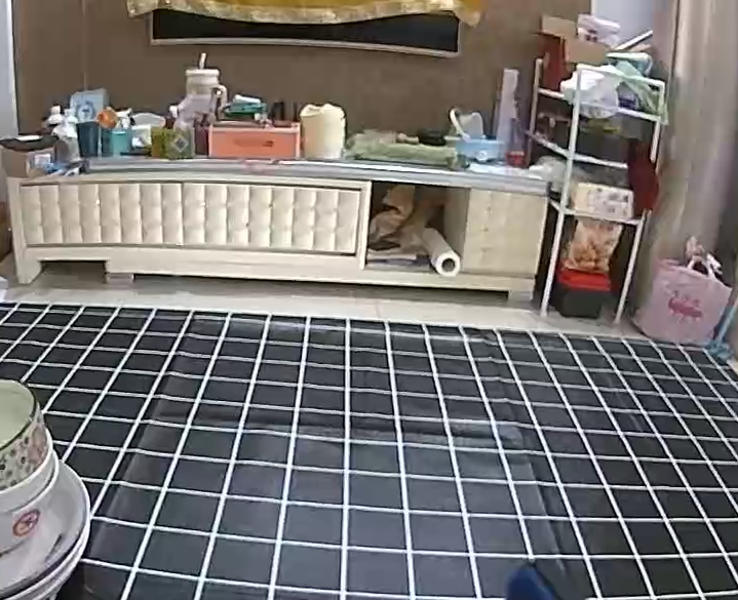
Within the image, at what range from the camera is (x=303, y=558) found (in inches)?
15.80

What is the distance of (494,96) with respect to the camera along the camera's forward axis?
1974mm

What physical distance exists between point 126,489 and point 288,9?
1.67m

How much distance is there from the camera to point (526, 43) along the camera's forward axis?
6.283 feet

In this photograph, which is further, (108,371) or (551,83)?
(551,83)

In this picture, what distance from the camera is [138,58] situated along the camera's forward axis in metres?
1.80

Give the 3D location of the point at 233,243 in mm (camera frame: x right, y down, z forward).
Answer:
(-384, -165, 1773)

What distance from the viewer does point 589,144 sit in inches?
67.60

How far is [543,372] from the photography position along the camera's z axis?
701 mm

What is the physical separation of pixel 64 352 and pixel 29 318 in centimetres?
10.8

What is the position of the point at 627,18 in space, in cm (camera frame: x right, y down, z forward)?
(92.1, -96.9, 188.5)

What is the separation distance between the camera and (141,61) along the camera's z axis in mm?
1808

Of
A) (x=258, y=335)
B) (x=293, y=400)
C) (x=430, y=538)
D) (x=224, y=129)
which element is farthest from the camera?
(x=224, y=129)

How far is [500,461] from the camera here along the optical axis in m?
0.54

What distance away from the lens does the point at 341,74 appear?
1897mm

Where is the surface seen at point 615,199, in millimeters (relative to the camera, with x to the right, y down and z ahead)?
(737, -308, 1756)

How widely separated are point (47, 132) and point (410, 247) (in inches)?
45.54

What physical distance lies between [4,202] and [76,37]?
62.3cm

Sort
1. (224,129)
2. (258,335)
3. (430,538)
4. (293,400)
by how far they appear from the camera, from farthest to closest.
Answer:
1. (224,129)
2. (258,335)
3. (293,400)
4. (430,538)

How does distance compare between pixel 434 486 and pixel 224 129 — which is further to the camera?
pixel 224 129

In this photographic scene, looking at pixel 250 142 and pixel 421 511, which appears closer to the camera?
pixel 421 511

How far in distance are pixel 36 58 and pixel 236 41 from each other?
2.199 ft

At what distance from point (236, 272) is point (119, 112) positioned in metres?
0.61
